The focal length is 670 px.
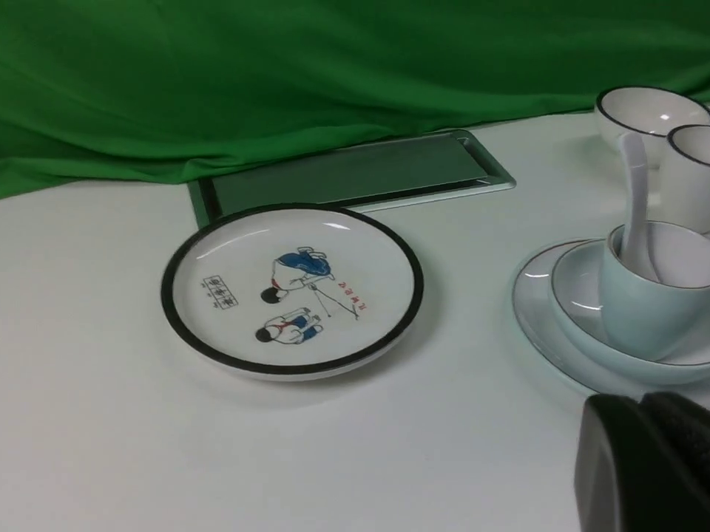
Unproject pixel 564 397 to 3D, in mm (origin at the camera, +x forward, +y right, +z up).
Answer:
(434, 138, -87)

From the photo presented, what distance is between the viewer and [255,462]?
0.396 m

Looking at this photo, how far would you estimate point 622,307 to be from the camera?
42.4cm

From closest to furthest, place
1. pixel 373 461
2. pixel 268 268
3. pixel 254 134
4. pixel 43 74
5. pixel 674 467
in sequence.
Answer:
1. pixel 674 467
2. pixel 373 461
3. pixel 268 268
4. pixel 43 74
5. pixel 254 134

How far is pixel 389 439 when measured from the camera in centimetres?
40.8

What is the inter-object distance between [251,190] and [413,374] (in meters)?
0.256

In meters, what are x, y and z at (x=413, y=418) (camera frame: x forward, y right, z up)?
(0.420, 0.037, -0.097)

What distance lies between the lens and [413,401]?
16.95 inches

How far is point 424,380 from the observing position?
17.48 inches

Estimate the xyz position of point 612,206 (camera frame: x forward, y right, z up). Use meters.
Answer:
(0.610, 0.237, 0.055)

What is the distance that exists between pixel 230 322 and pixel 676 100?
50.2 centimetres

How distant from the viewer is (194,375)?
447mm

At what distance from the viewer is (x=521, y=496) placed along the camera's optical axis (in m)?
0.378

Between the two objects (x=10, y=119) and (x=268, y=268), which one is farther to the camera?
(x=10, y=119)

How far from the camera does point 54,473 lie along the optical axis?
391 mm

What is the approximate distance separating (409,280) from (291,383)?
0.118m

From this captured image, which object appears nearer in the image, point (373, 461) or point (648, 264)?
point (373, 461)

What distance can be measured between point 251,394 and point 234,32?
13.12 inches

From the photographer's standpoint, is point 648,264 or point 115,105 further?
point 115,105

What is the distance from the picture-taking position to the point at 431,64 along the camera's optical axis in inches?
26.58

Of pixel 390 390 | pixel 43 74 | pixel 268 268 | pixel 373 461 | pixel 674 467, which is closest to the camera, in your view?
pixel 674 467

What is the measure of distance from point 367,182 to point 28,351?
1.042 ft

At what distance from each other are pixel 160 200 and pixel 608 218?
1.315ft
